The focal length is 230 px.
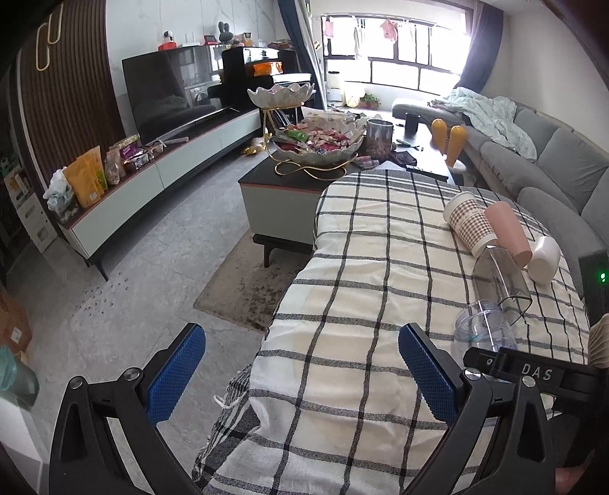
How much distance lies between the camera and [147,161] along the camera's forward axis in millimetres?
1098

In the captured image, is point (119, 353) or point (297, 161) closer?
point (297, 161)

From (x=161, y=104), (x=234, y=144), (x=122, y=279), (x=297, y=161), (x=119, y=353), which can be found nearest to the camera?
(x=297, y=161)

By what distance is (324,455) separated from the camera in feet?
0.49

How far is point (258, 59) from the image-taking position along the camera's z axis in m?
1.81

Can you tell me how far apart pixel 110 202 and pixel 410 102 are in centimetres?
279.9

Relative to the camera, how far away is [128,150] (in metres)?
1.08

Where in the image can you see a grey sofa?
(552, 160)

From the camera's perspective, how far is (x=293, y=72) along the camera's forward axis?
8.442 feet

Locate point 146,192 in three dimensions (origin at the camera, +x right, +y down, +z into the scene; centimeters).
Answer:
(-91.9, -39.4, 112.3)

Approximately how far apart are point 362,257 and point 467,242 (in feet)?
0.58

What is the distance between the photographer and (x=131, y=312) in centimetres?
83.6

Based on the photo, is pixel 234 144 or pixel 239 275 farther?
pixel 234 144

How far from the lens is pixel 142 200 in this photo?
3.659 feet

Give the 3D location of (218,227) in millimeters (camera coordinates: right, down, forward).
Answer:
(-460, -173, 1223)

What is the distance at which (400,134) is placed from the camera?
105.0 centimetres

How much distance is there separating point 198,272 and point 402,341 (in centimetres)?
102.2

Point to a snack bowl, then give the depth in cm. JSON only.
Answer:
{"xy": [316, 143], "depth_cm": 64.0}

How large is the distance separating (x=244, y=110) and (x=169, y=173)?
114.8cm
